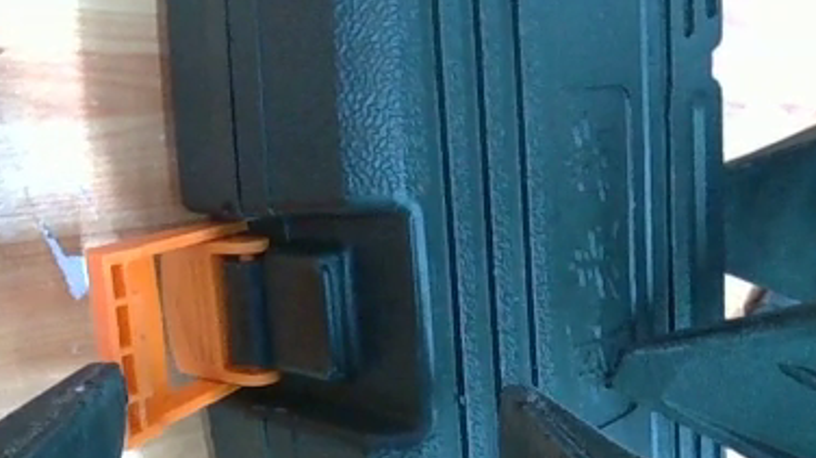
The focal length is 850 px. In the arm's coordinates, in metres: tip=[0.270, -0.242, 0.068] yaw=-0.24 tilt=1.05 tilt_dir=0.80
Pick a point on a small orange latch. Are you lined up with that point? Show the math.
Small orange latch: at (155, 283)
Going straight down, the gripper lands at: (197, 373)
Offset right in the image ≈ -0.010 m
Offset up in the image ≈ 0.018 m
Image right, in the arm's axes = (cos(yaw), sin(yaw)) = (cos(-0.24), sin(-0.24)) = (0.971, -0.238)
Image up, in the arm's axes = (-sin(yaw), cos(yaw)) = (0.238, 0.971)
Move = offset right × image right + offset up × image up = -0.010 × (0.971, -0.238) + 0.018 × (0.238, 0.971) = (-0.005, 0.020) m
Target = tip + move = (0.270, -0.242) + (-0.005, 0.020) = (0.265, -0.222) m
Distance to move = √((-0.005)² + 0.020²) = 0.021 m
Lined up (within 0.02 m)? 0.021 ≥ 0.02, so no
